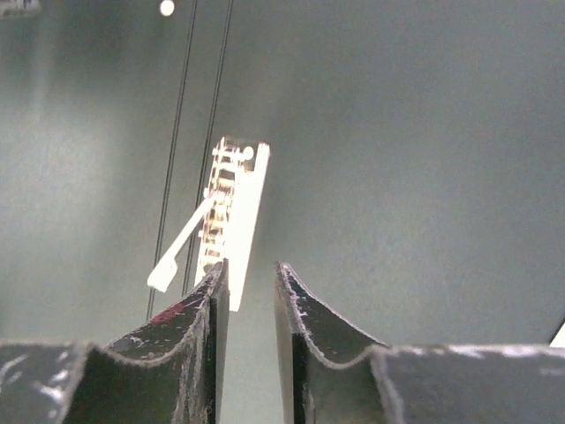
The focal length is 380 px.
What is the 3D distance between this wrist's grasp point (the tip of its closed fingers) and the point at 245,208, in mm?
80

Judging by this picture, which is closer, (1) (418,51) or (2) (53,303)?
(1) (418,51)

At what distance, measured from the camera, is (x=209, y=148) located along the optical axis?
0.718ft

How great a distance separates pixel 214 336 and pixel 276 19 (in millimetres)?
180

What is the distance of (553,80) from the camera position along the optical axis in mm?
213

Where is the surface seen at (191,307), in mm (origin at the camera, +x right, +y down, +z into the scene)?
(-23, 24, 95)

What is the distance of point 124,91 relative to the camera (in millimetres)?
214

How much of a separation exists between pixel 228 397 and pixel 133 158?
0.530 feet

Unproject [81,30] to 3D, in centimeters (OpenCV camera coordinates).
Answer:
(-11.4, -10.3, 20.9)

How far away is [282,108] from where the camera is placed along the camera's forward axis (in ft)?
0.707

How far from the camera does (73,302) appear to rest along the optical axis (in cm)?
23.4

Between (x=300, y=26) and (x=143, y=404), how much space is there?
0.207 meters

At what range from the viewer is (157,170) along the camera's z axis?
22.1 cm

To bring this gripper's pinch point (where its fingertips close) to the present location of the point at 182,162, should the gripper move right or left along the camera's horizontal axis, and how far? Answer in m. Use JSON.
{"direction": "left", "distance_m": 0.046}

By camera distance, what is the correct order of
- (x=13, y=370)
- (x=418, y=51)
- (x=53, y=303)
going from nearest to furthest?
(x=13, y=370) < (x=418, y=51) < (x=53, y=303)

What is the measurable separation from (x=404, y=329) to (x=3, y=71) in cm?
28.3

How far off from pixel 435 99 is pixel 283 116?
0.084m

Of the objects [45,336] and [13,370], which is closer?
[13,370]

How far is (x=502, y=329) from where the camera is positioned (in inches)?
9.22

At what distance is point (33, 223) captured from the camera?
226 mm

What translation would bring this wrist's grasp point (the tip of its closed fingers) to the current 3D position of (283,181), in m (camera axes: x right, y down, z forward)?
(0.013, -0.039, 0.073)

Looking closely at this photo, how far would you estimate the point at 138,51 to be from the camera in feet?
0.692

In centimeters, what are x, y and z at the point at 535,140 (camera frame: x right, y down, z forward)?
(14.0, -3.9, 21.8)

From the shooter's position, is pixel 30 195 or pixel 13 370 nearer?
pixel 13 370

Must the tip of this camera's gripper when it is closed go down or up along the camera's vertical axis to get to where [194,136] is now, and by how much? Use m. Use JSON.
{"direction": "up", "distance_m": 0.065}

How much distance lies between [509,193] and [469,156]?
0.105 feet

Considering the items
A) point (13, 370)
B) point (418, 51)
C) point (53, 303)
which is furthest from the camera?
point (53, 303)
